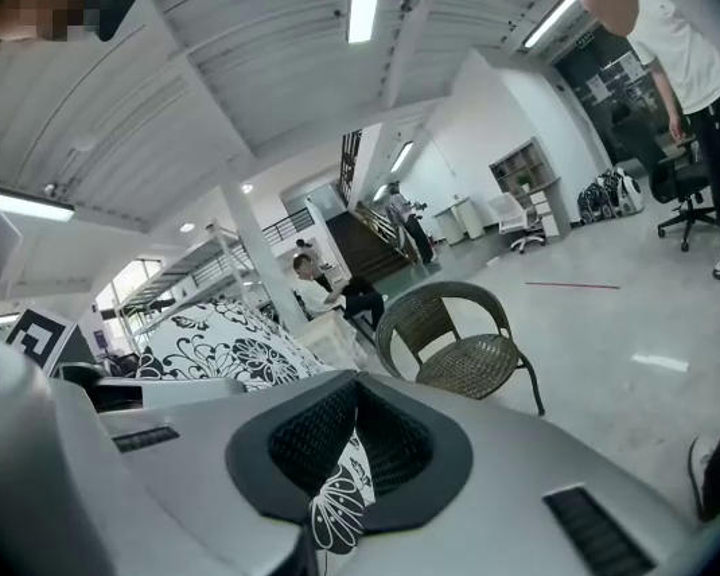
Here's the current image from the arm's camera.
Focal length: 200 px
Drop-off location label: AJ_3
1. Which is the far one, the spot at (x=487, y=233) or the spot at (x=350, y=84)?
spot at (x=487, y=233)
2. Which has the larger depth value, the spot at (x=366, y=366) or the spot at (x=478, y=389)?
spot at (x=366, y=366)
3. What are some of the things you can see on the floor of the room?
Chairs, people, a desk with drawers, a staircase
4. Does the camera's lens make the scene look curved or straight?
The scene looks curved and tilted, as if seen through a very wide lens.
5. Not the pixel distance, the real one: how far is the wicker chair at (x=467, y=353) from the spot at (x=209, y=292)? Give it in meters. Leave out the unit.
2.47
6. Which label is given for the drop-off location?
The drop-off location is labelled AJ_3.
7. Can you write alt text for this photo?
A tilted wide-angle view from a gripper of a bright indoor workspace with several people in it.
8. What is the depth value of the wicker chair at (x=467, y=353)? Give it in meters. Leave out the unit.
0.77
